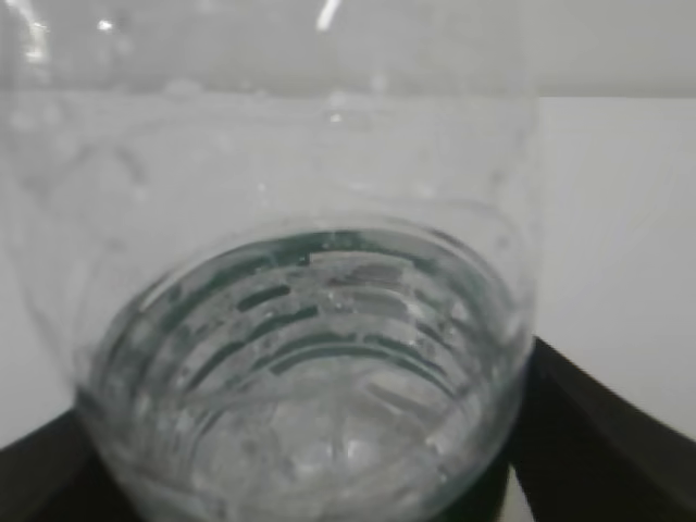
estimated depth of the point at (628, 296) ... 193 mm
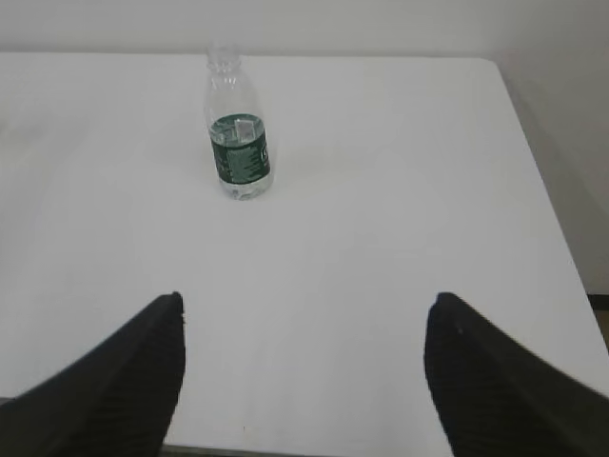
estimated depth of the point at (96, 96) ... 682 mm
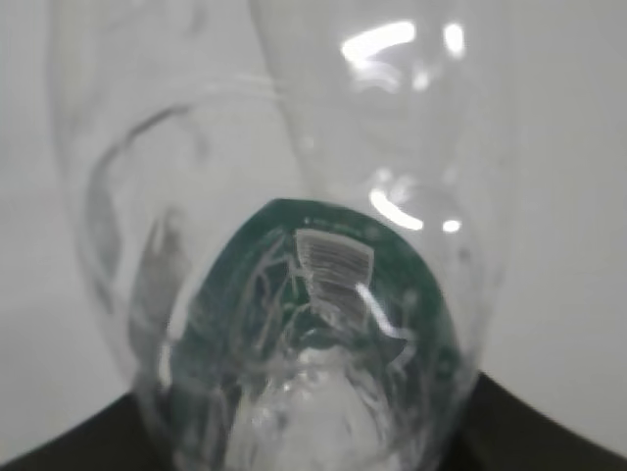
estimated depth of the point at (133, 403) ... 75 mm
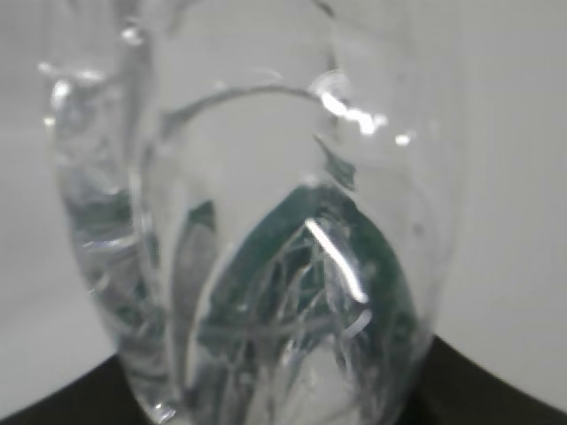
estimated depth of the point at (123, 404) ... 62 mm
